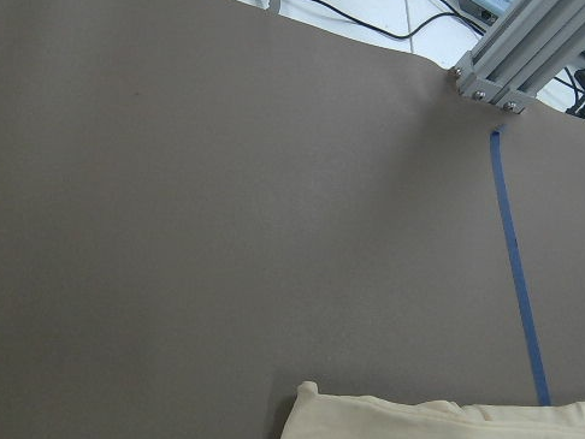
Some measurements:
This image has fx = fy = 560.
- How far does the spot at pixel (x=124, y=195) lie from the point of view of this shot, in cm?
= 31.6
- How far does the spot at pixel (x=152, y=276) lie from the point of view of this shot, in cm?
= 29.9
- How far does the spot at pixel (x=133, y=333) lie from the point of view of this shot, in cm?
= 28.1
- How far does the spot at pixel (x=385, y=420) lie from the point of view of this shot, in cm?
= 30.1
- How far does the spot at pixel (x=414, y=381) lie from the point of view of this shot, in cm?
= 32.4
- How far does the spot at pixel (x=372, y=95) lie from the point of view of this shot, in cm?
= 43.3
